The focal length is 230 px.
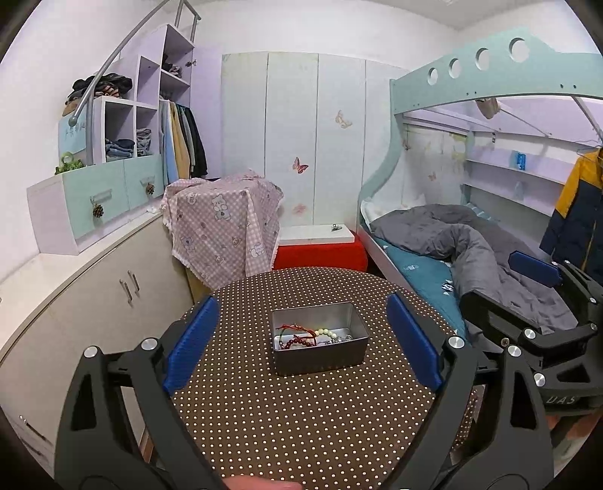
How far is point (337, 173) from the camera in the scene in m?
1.809

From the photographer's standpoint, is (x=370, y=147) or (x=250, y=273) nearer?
(x=250, y=273)

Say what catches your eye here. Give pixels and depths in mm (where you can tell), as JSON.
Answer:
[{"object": "low white cabinet", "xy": [75, 302]}, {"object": "red stool", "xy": [320, 256], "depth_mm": 1658}, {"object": "round brown polka-dot table", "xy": [301, 422], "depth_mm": 235}, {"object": "pink checked cloth", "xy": [225, 234], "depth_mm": 1139}, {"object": "dark red bead bracelet", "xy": [300, 339]}, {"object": "grey duvet", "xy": [471, 245], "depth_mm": 918}]

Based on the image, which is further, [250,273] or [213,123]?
[213,123]

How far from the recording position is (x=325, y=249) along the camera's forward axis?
64.64 inches

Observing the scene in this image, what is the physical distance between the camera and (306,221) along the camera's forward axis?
1924mm

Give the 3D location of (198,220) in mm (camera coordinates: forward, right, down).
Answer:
(1113, -530, -67)

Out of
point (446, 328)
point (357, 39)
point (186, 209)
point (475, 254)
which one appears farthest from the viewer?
point (357, 39)

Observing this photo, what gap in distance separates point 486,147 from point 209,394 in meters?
2.416

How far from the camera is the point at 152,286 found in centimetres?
88.7

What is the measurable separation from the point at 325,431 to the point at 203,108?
73.73 inches

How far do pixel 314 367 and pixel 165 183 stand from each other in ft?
4.153

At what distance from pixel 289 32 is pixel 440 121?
4.888ft

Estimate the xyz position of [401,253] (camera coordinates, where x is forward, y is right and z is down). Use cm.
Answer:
(132.5, 60.2, 12.4)

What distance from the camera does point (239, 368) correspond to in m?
0.323

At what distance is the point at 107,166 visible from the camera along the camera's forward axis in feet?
2.187

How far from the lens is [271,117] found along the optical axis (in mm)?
1611

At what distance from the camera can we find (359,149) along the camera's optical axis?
1751mm
